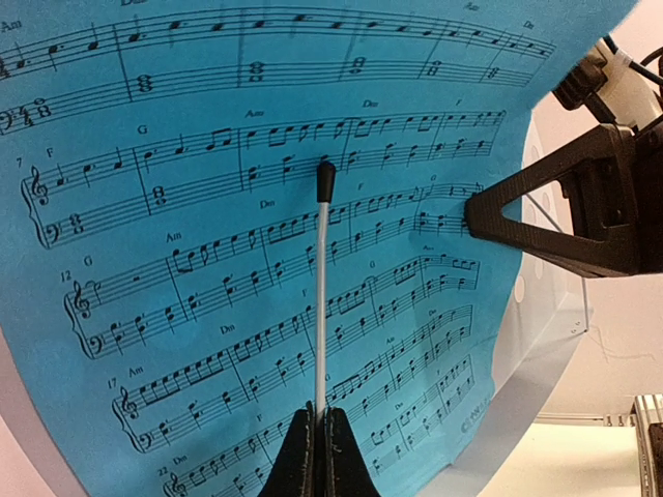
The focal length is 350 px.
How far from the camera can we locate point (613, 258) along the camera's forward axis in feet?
0.359

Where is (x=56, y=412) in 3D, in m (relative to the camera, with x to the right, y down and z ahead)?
(-0.084, 0.054, 0.081)

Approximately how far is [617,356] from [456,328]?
697mm

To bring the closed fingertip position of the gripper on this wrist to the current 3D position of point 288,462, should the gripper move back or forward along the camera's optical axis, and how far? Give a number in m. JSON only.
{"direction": "back", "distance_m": 0.028}

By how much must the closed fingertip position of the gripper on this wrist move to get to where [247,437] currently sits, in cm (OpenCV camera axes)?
(-2.8, 2.1, 2.4)

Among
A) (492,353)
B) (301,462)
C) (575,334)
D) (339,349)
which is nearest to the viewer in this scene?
(301,462)

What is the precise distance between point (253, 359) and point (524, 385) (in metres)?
0.196

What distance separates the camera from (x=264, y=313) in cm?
12.1

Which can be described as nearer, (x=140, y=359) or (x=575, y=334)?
(x=140, y=359)

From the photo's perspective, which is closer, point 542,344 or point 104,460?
point 104,460

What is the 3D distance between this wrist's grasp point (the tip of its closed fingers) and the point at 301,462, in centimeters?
2.8

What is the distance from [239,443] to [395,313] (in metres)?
0.089

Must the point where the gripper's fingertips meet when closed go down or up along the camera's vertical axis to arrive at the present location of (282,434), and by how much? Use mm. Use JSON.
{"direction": "down", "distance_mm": 23}

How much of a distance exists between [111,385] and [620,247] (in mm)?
195

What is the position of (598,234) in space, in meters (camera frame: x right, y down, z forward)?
(0.118, -0.003, 0.119)

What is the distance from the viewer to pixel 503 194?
13.6 centimetres

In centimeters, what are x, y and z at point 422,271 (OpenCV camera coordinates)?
(4.8, 1.4, 16.4)

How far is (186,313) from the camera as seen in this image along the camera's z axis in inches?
4.26

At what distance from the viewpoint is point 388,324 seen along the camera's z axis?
156 millimetres

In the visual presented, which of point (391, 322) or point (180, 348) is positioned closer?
point (180, 348)

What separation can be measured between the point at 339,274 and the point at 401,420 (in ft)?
0.271

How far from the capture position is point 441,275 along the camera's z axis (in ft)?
0.547

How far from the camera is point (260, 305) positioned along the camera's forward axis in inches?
4.73

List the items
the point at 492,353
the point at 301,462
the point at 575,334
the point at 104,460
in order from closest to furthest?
the point at 301,462
the point at 104,460
the point at 492,353
the point at 575,334

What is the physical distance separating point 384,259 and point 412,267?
0.061 ft

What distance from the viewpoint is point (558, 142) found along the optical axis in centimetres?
51.5

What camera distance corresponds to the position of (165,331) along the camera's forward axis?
0.342 feet
